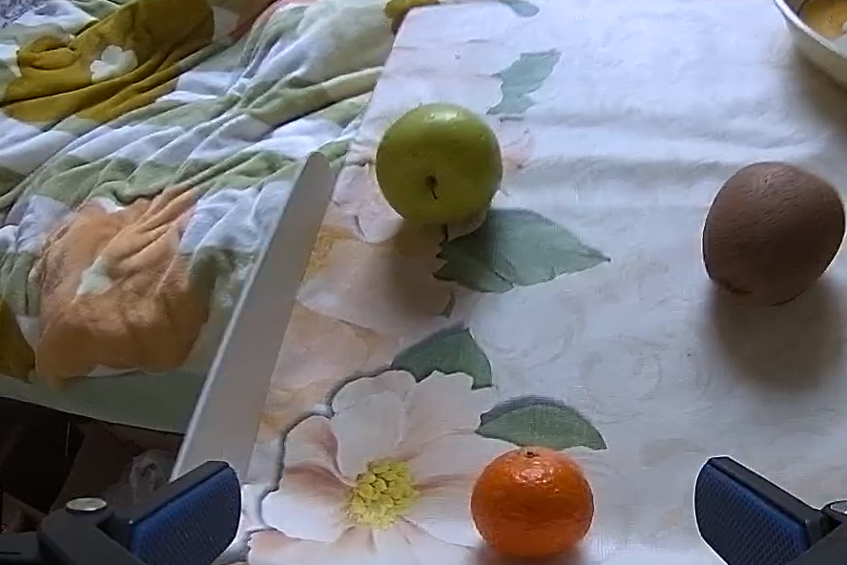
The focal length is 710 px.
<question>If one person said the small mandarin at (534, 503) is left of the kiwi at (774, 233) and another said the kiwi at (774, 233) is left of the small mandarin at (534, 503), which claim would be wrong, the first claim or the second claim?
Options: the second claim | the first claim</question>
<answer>the second claim</answer>
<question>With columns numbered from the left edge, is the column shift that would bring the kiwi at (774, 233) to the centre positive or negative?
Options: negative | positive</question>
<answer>negative</answer>
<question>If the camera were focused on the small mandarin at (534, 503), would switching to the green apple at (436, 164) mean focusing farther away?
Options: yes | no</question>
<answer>yes</answer>
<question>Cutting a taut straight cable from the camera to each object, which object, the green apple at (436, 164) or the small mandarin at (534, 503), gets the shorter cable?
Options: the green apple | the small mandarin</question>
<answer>the small mandarin</answer>
